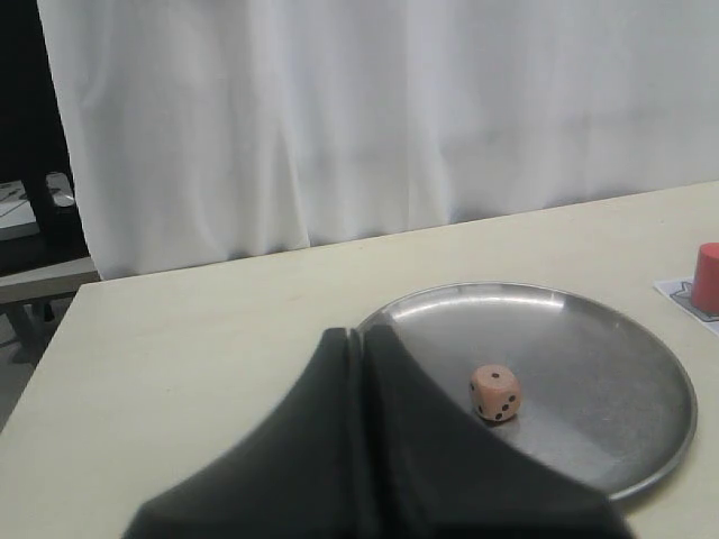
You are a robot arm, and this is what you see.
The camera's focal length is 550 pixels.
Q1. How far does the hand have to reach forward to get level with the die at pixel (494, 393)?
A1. 216 mm

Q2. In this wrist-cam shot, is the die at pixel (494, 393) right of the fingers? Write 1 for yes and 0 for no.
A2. 1

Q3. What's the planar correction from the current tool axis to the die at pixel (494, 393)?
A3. right 91 mm / down 154 mm

